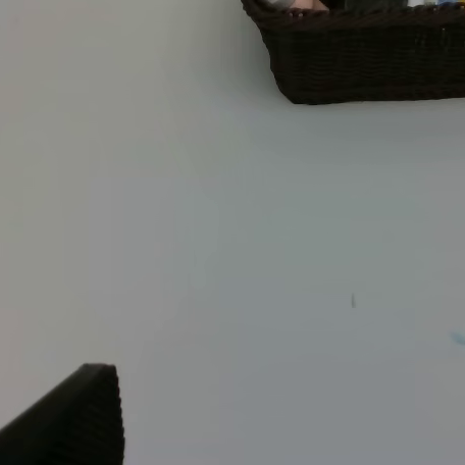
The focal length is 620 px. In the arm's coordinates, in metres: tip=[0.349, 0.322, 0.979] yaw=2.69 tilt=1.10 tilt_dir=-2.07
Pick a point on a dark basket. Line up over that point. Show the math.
Dark basket: pixel (417, 58)
Going straight down, the gripper lands: below the image
Offset right in the image ~ 0.108 m
Offset up in the image ~ 0.340 m
Image right, in the arm's axes = (cos(yaw), sin(yaw)) = (cos(2.69), sin(2.69)) = (-0.900, 0.436)
Image up, in the arm's axes = (-sin(yaw), cos(yaw)) = (-0.436, -0.900)
Move = offset right * image right + offset up * image up = 0.108 * (-0.900, 0.436) + 0.340 * (-0.436, -0.900) = (-0.245, -0.259) m
Target = tip + move = (0.349, 0.322) + (-0.245, -0.259) = (0.104, 0.063) m
Length of the move = sqrt((-0.245)**2 + (-0.259)**2) = 0.357 m
Lined up already (within 0.02 m)? 0.357 >= 0.02, so no
